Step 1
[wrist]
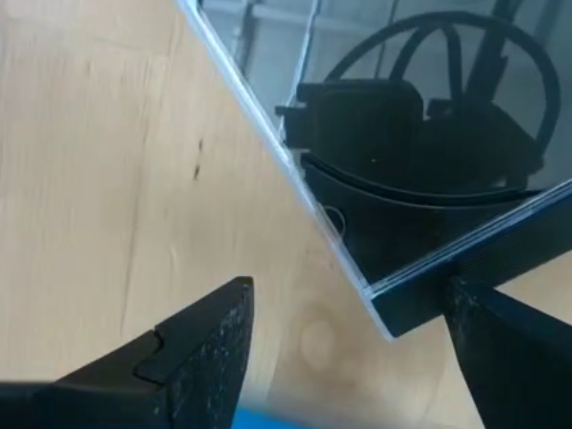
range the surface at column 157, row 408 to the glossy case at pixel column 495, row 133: 9.3 centimetres.
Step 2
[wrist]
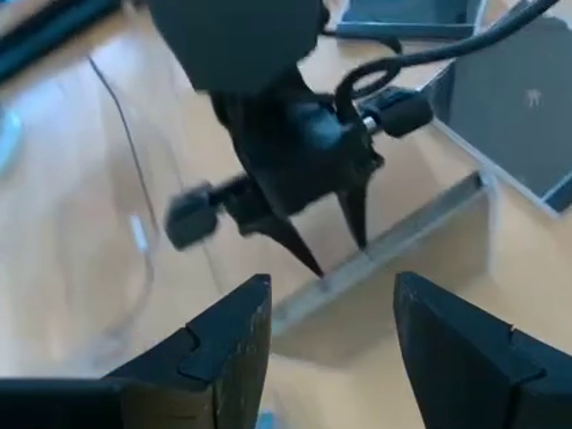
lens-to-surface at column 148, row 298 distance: 39.8 centimetres.
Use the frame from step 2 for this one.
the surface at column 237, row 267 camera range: 37.1 centimetres.
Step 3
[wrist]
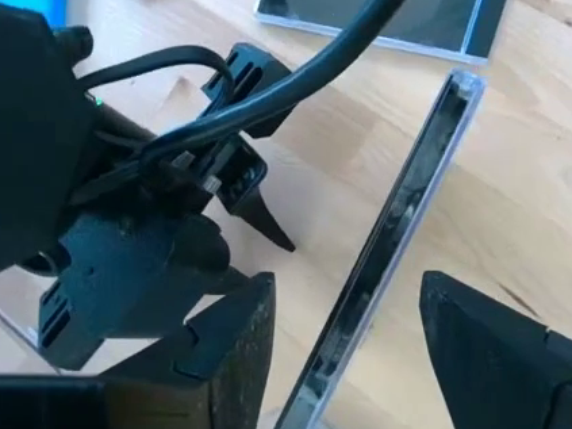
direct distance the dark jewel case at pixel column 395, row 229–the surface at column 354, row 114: 15.7 centimetres.
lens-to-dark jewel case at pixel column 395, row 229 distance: 12.0 centimetres.
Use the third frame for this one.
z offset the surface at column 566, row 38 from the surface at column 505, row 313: 15.3 centimetres.
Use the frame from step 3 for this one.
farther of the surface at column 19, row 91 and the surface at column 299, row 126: The surface at column 299, row 126.
